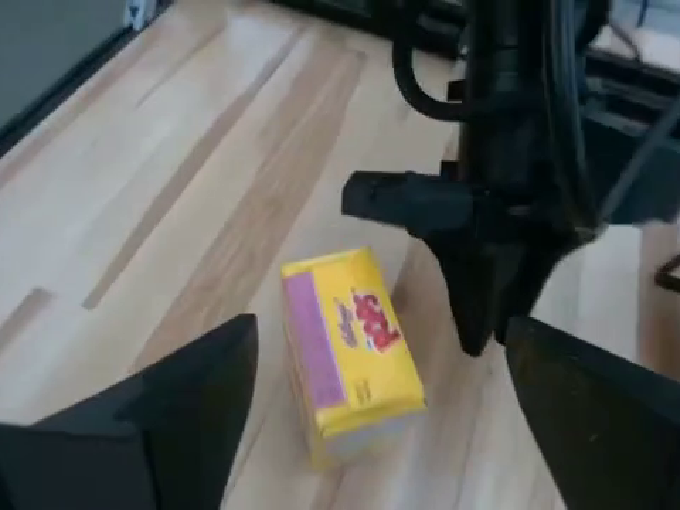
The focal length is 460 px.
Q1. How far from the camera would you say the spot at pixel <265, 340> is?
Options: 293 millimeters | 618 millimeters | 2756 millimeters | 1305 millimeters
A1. 293 millimeters

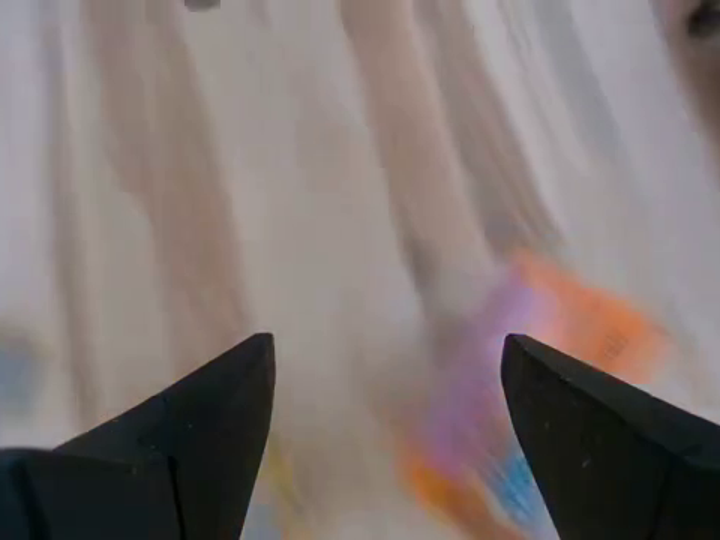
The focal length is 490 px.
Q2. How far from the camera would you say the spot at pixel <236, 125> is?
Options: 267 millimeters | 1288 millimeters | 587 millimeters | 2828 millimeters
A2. 267 millimeters

